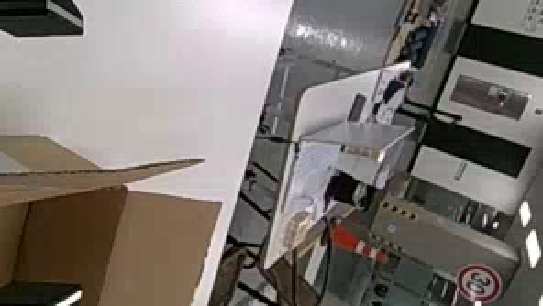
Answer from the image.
lens-to-spot at column 215, row 195 distance: 23.8 inches
the spot at column 215, row 2 distance to camera: 18.0 inches
the spot at column 166, row 10–the spot at column 222, row 68 distance: 4.8 inches
